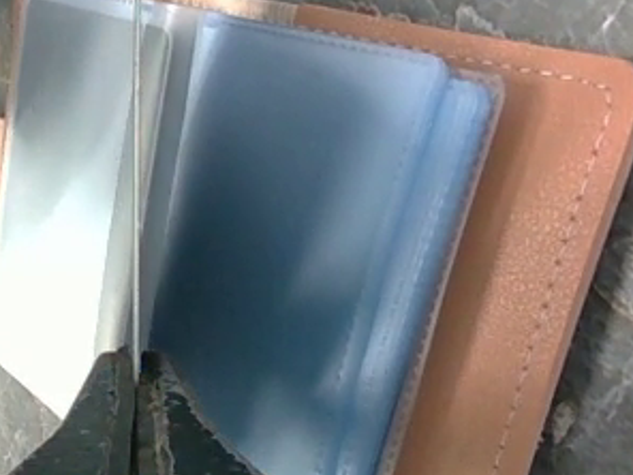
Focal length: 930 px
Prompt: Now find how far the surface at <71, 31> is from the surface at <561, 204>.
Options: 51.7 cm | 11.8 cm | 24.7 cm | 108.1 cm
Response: 11.8 cm

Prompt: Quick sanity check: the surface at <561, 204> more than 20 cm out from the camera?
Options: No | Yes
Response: No

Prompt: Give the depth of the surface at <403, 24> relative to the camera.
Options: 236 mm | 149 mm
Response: 149 mm

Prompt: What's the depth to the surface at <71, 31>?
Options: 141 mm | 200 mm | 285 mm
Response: 200 mm

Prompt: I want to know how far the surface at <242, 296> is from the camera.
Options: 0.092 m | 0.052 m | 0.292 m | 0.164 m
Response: 0.164 m

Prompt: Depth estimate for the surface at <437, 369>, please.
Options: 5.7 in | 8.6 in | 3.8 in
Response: 5.7 in

